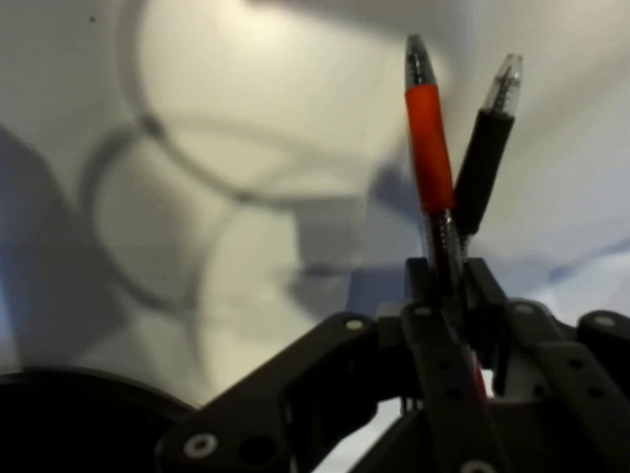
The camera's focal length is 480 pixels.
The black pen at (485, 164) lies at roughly 144 mm from the camera.
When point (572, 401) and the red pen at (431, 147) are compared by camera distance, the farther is the red pen at (431, 147).
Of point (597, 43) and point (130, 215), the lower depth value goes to point (597, 43).
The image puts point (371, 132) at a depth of 169 mm.
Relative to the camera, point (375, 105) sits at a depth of 165 mm.
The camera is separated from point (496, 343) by 125 mm.
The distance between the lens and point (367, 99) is 164 mm.
